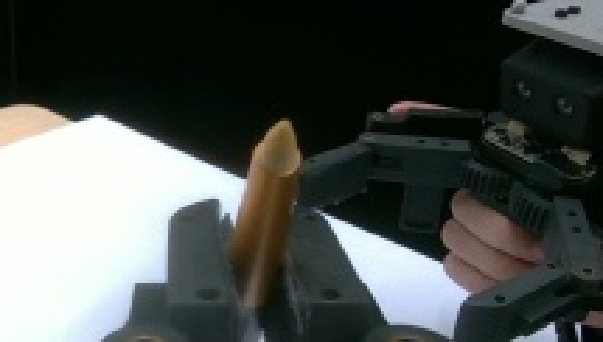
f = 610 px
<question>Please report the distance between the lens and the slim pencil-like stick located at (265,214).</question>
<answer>0.084 metres.</answer>
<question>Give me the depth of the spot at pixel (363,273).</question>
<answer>0.504 metres.</answer>
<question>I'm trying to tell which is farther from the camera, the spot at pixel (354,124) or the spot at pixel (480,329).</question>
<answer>The spot at pixel (354,124).</answer>
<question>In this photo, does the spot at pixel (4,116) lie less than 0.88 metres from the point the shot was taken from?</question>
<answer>Yes.</answer>
